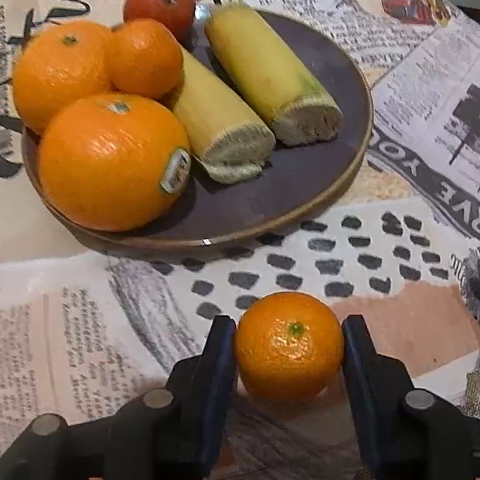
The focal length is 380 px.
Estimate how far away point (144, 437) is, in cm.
6.1
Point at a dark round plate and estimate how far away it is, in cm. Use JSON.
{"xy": [302, 180], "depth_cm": 17.4}
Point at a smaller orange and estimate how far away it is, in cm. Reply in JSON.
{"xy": [288, 338], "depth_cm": 10.1}
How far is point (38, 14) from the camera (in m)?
0.255
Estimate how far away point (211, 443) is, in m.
0.069
